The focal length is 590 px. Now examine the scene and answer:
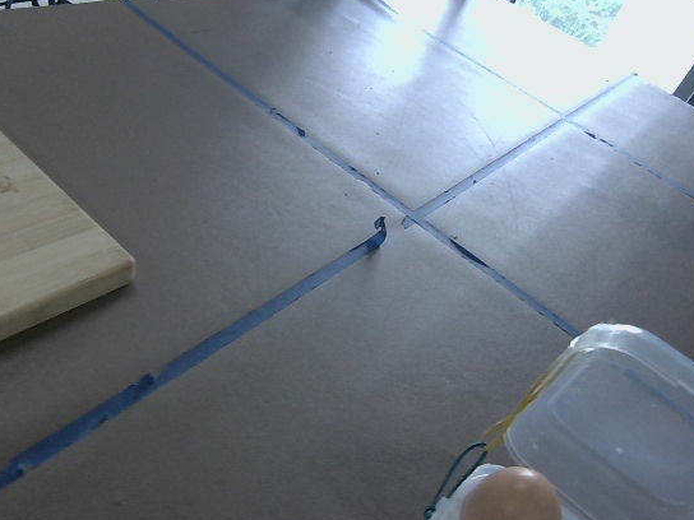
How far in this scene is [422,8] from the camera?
970 mm

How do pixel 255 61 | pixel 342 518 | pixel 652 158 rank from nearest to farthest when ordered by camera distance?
pixel 342 518 < pixel 255 61 < pixel 652 158

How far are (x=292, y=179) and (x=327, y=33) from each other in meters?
0.344

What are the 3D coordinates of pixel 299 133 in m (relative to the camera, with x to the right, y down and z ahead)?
(-0.044, -0.117, 0.553)

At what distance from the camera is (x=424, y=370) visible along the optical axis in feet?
1.242

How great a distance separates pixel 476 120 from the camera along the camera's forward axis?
702mm

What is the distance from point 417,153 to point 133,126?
26.8 centimetres

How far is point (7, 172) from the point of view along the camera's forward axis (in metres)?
0.367

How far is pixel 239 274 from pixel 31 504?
0.590 ft

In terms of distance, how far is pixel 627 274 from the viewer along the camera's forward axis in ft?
1.802

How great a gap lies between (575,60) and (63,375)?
100.6cm

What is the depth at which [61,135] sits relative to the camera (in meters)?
0.442

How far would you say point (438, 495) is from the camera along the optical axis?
0.310 metres

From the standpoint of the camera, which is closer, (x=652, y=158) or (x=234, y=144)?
(x=234, y=144)

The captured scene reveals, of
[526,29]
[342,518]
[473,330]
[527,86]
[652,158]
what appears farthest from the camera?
[526,29]

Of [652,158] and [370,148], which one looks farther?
[652,158]

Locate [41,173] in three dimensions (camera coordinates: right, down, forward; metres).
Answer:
(-0.190, -0.053, 0.375)

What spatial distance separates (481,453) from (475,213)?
0.261 m

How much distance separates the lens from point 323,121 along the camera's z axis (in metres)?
0.584

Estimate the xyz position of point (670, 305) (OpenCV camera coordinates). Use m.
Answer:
(0.295, 0.041, 0.533)

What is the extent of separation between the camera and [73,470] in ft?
0.874

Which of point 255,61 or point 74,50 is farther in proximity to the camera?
point 255,61

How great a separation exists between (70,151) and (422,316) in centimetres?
27.8
